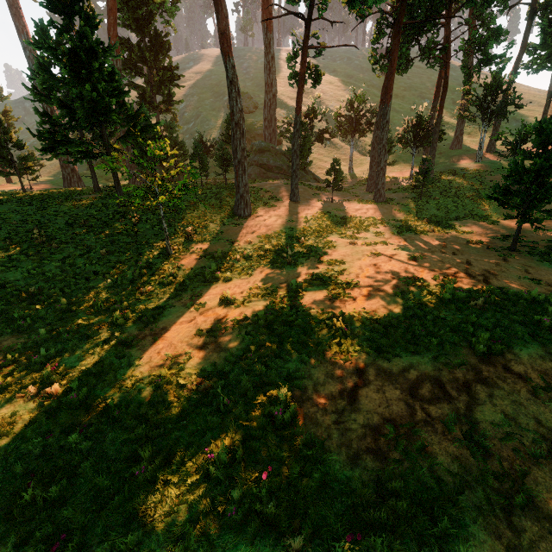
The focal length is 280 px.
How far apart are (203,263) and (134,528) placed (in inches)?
419

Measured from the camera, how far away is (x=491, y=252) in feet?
47.0

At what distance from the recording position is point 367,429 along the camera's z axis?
5098 millimetres

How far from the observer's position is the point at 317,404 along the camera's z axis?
224 inches

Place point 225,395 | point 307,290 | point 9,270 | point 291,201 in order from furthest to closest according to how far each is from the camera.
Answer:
point 291,201
point 9,270
point 307,290
point 225,395

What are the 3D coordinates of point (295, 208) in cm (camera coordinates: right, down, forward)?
(149, -521, 2122)

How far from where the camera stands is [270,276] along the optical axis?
12148mm

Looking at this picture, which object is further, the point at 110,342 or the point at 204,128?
the point at 204,128

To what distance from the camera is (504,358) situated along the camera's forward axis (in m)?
6.37

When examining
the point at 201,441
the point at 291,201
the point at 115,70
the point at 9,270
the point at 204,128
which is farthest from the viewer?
the point at 204,128

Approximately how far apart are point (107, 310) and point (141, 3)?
123ft

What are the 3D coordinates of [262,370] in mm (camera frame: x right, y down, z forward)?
(-319, 2252, 6582)

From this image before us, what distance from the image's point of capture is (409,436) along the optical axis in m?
4.91

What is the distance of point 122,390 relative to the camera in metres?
6.41

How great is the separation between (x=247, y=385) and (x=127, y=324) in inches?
210

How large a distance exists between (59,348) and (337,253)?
1172 centimetres

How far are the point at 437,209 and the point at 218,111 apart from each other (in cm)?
4695

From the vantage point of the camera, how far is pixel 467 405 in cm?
537

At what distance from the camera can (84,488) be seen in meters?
4.53

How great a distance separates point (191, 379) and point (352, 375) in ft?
12.3

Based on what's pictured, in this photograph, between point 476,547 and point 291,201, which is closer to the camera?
point 476,547

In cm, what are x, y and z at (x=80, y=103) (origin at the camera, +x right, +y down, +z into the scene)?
(-978, -865, 1381)

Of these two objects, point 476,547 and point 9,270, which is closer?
point 476,547
